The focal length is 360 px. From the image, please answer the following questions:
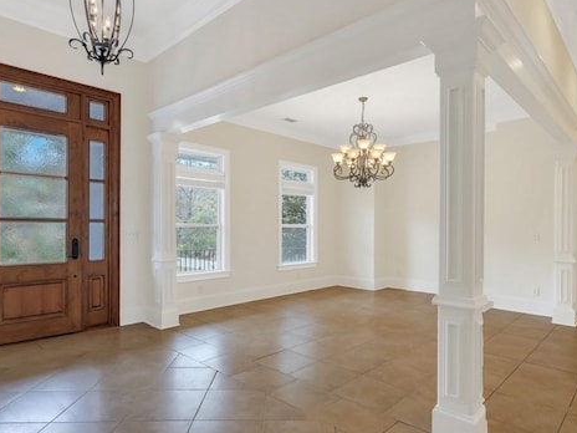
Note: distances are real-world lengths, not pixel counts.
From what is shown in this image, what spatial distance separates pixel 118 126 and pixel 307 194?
398cm

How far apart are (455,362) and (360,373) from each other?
1303mm

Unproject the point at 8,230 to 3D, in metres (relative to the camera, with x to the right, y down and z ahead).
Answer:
(-3.07, 0.16, 4.05)

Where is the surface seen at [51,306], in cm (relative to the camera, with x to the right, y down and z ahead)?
(-280, 107, 432)

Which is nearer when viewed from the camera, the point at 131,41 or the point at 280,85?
the point at 280,85

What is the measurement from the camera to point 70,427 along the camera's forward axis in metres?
2.40

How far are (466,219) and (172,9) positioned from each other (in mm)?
3909

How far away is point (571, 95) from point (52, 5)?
623cm

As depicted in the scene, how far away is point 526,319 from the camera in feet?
17.1

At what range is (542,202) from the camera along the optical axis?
221 inches

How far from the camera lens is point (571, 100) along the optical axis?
14.8ft

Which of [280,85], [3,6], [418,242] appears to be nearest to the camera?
[280,85]

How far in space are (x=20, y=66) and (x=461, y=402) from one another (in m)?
5.27

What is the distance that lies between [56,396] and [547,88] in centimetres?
525

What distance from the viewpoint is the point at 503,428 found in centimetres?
238

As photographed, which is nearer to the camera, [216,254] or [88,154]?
[88,154]

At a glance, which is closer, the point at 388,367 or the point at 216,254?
the point at 388,367

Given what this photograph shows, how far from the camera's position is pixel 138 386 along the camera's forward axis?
3036 mm

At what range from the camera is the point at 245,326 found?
4.87m

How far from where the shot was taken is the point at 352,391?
2937 mm

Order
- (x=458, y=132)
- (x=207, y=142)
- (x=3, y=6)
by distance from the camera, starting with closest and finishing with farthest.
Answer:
(x=458, y=132) → (x=3, y=6) → (x=207, y=142)

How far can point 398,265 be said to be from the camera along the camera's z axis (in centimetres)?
786

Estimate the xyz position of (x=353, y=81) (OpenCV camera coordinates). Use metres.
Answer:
(0.86, -1.76, 4.84)
